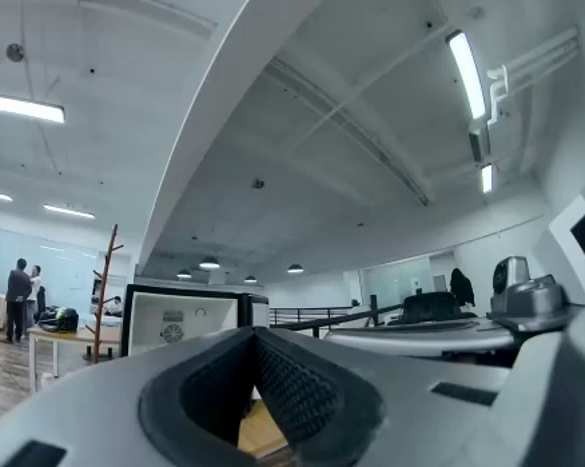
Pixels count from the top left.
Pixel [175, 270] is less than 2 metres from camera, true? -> No.
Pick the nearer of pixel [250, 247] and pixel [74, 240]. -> Pixel [74, 240].
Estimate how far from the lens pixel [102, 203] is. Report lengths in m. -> 3.41 metres.
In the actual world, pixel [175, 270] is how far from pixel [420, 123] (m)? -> 6.40 metres.
